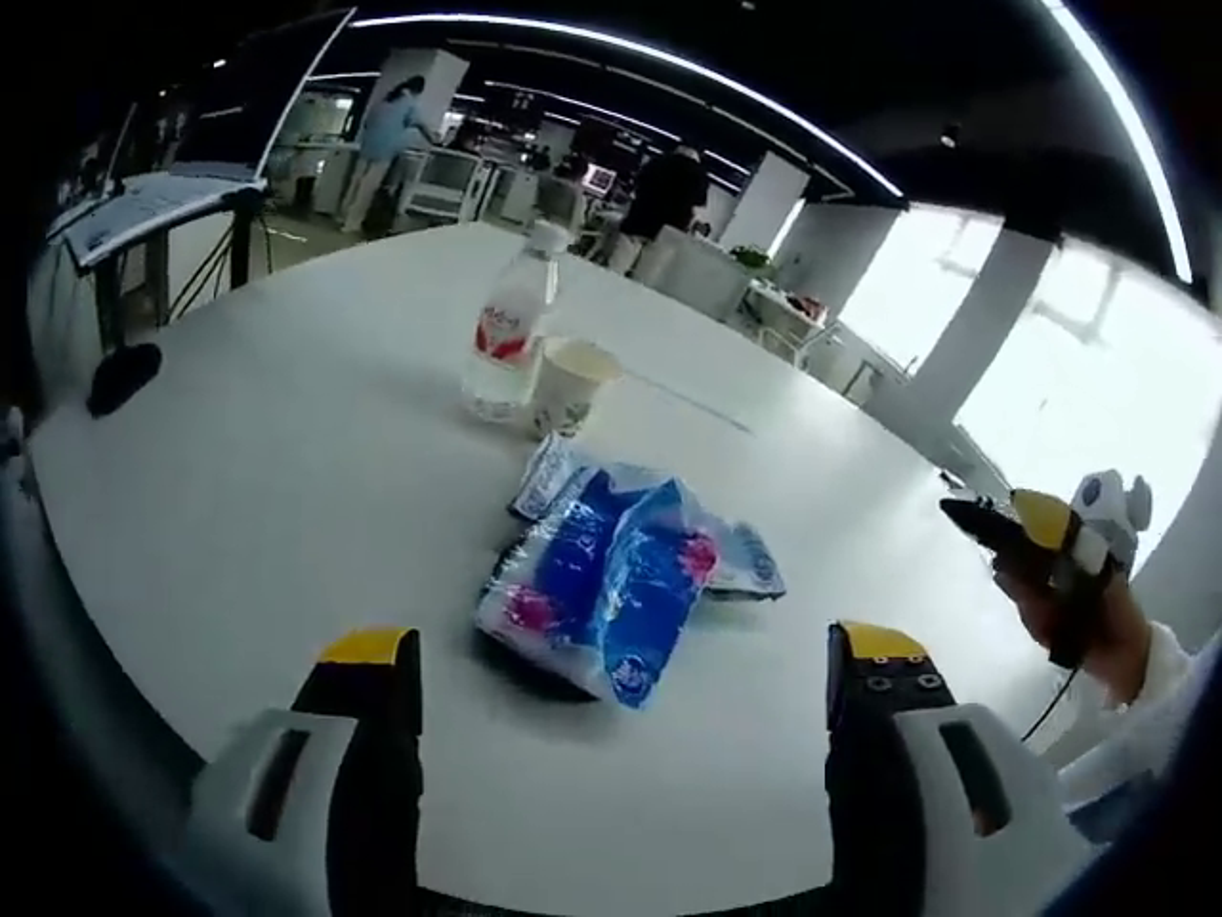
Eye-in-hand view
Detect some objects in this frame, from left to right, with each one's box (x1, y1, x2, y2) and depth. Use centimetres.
clear plastic bottle: [462, 222, 569, 422], 31.6 cm
blue tissue pack: [477, 466, 718, 709], 19.1 cm
blue tissue pack: [510, 434, 787, 600], 29.1 cm
white paper cup: [529, 338, 622, 437], 30.4 cm
black monitor: [571, 117, 645, 176], 269.3 cm

